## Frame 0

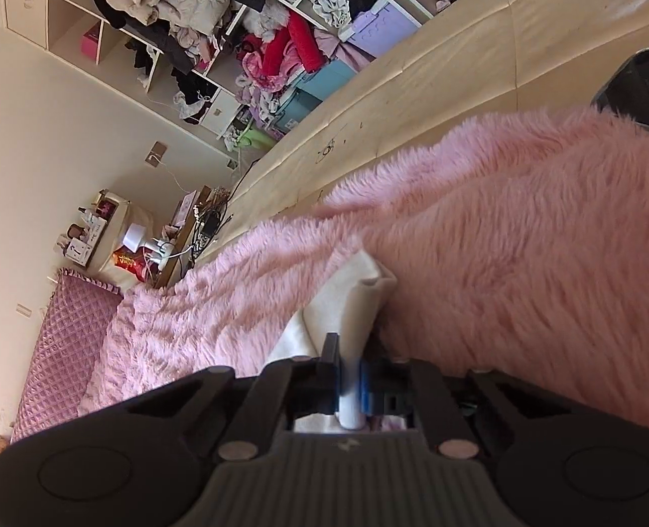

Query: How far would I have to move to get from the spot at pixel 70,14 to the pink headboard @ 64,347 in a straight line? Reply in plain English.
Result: Straight line: 2.16 m.
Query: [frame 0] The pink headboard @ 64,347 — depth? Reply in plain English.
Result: Estimated at 1.59 m.
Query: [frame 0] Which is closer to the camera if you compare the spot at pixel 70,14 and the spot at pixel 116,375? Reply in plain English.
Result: The spot at pixel 116,375.
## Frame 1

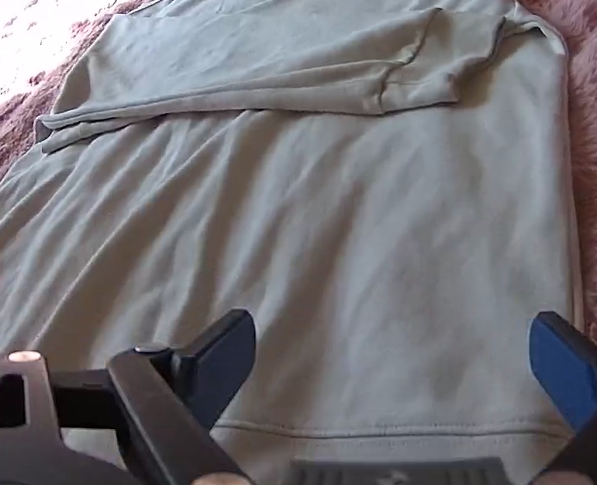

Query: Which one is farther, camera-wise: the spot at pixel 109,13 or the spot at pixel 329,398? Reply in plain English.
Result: The spot at pixel 109,13.
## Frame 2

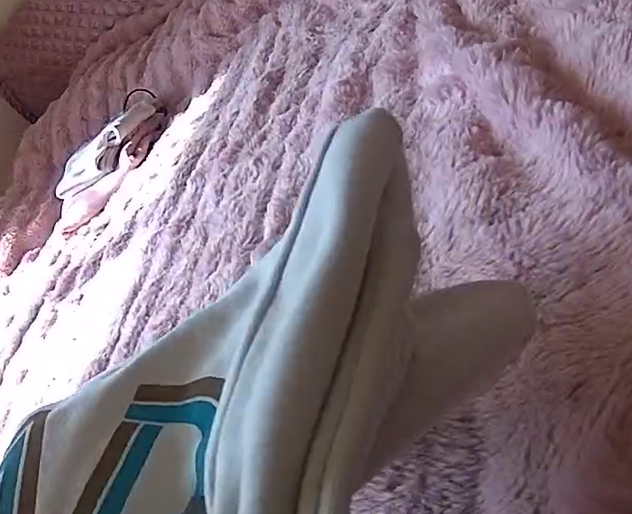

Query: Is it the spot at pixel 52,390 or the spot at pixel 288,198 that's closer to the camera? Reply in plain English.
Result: The spot at pixel 288,198 is closer.
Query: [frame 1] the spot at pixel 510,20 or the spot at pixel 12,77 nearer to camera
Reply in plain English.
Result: The spot at pixel 510,20 sits closer.
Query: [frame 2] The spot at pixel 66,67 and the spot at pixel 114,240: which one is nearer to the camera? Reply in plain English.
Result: Pretty sure it's the spot at pixel 114,240.
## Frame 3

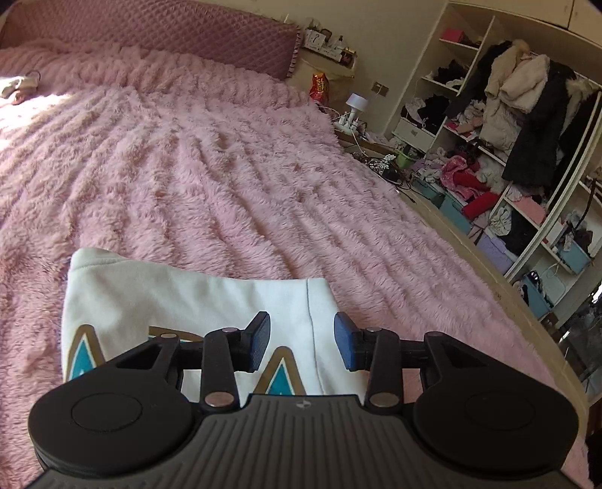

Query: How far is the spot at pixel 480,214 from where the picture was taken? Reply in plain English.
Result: Roughly 1.64 m.
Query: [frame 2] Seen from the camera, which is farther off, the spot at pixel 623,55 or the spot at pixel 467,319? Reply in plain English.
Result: That would be the spot at pixel 623,55.
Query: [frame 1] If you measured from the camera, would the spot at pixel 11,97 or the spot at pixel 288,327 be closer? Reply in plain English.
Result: The spot at pixel 288,327 is closer to the camera.
